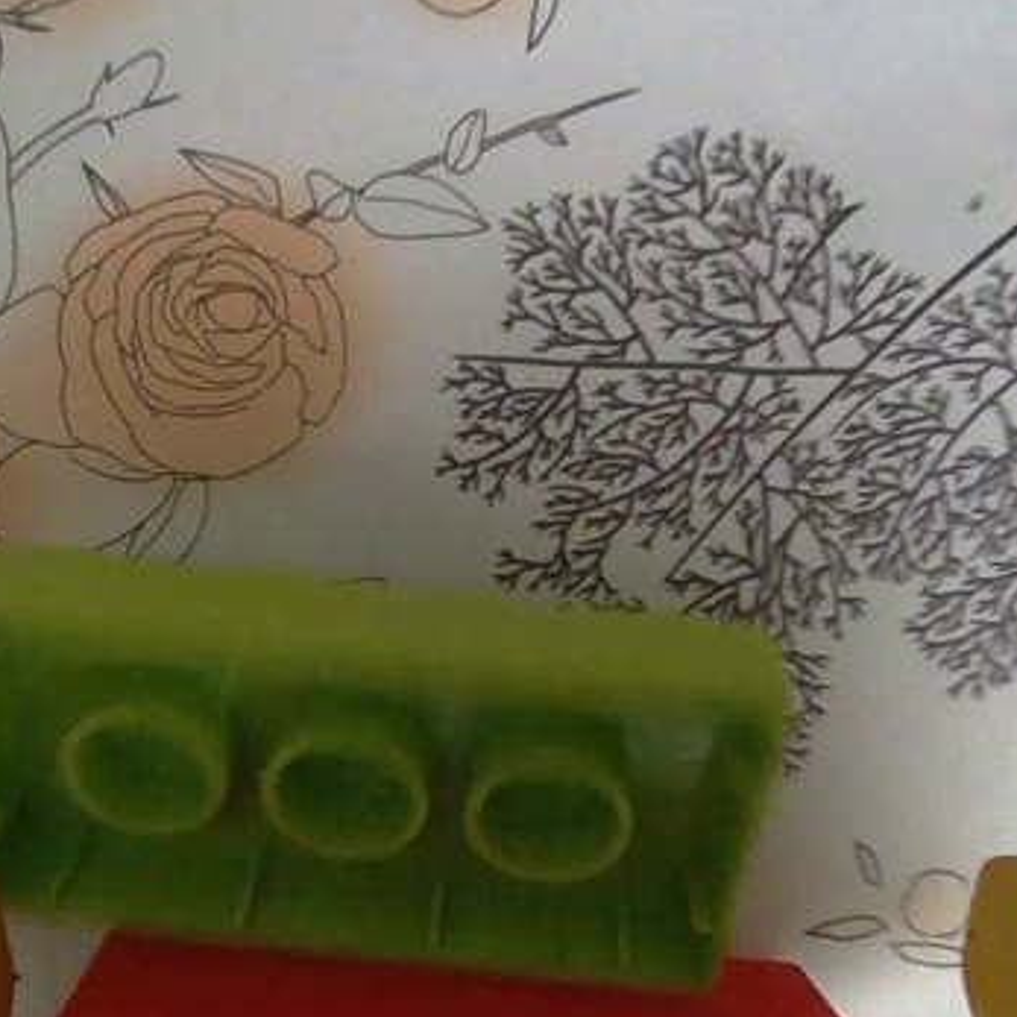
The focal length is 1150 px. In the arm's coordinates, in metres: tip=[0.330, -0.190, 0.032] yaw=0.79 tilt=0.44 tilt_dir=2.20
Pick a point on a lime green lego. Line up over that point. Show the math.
Lime green lego: pixel (490, 783)
Going straight down, the gripper lands at: (486, 926)
Gap right in the picture ≈ -0.001 m
Gap up in the picture ≈ 0.013 m
Picture right, in the arm's axes = (cos(yaw), sin(yaw)) = (cos(0.79), sin(0.79)) = (0.704, 0.710)
Picture up, in the arm's axes = (-sin(yaw), cos(yaw)) = (-0.710, 0.704)
Move = gap right × picture right + gap up × picture up = -0.001 × (0.704, 0.710) + 0.013 × (-0.710, 0.704) = (-0.010, 0.008) m
New position = tip + move = (0.330, -0.190) + (-0.010, 0.008) = (0.320, -0.182) m
Length of the move = √((-0.010)² + 0.008²) = 0.013 m
Already lined up (within 0.02 m)? 0.013 < 0.02, so yes
